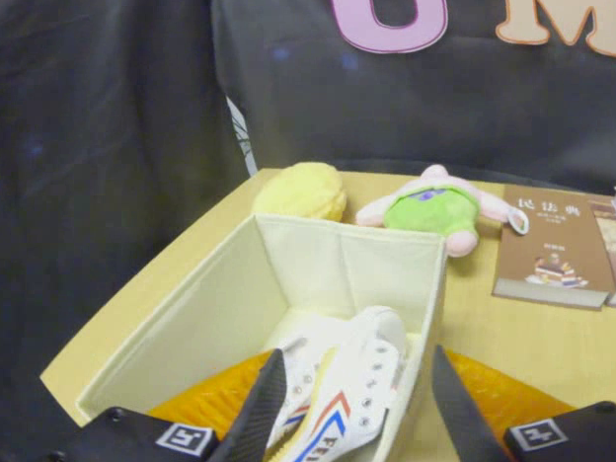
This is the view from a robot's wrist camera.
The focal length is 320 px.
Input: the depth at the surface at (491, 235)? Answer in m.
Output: 0.462
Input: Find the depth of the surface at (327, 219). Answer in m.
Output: 0.523
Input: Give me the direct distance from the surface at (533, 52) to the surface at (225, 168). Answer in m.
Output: 0.944
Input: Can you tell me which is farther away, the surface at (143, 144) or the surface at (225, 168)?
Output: surface at (225, 168)
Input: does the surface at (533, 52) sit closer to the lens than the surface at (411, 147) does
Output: Yep
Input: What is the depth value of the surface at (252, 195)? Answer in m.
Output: 0.780
